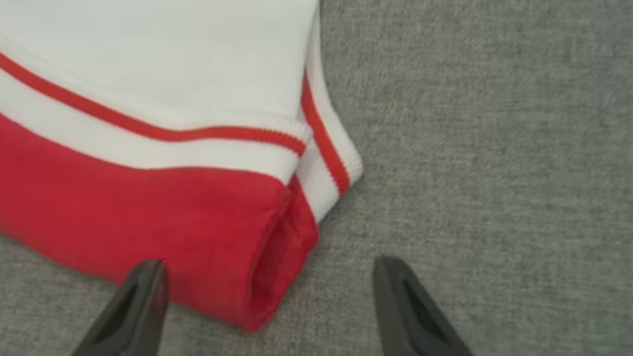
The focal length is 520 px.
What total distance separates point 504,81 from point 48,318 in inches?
4.90

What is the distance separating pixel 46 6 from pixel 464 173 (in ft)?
0.40

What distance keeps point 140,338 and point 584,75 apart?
115 mm

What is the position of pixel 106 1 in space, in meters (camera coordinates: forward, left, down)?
(0.146, 0.059, -0.050)

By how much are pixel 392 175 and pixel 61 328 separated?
0.09m

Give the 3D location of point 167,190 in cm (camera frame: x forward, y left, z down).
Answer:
(11.2, 3.3, 0.3)

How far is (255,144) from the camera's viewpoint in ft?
0.37

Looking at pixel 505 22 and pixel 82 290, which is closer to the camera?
pixel 82 290

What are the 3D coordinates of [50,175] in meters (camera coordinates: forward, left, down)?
(0.121, 0.065, -0.001)

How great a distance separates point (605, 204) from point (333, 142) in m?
0.06

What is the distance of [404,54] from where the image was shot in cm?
14.0

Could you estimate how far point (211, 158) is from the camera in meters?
0.11

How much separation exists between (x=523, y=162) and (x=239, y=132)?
0.207 feet

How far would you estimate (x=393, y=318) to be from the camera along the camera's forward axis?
0.303 ft

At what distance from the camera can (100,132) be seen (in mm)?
123

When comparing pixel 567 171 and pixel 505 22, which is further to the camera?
pixel 505 22

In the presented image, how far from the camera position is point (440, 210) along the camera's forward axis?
11.9 cm

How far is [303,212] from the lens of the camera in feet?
0.36

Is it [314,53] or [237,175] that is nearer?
[237,175]

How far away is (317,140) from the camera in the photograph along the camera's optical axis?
0.12 meters

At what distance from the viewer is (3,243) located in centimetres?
12.9
